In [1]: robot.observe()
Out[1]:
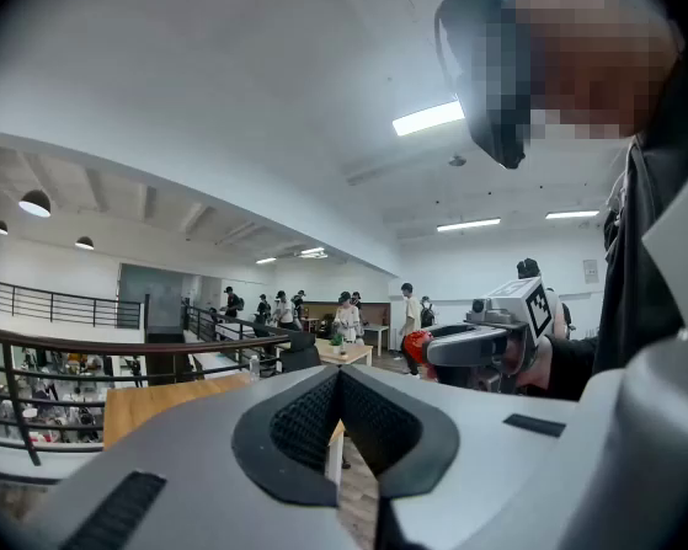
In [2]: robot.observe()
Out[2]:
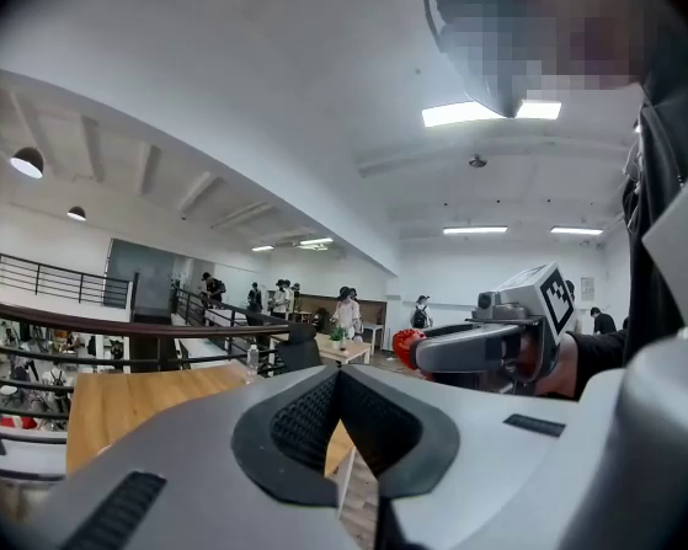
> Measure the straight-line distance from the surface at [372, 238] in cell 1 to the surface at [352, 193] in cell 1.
0.78 m.
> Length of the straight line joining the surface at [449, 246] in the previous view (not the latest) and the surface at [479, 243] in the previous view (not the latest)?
0.64 m.
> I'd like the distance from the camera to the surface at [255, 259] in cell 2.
5.70 m.
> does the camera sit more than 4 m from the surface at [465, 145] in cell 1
No.
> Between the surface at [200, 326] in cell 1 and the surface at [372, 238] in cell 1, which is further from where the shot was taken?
The surface at [200, 326] in cell 1.
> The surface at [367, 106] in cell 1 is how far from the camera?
1.47 m.
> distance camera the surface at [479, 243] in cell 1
3.43 m.
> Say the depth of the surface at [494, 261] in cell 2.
3.27 m.
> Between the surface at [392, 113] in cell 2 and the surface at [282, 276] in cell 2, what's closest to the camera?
The surface at [392, 113] in cell 2.
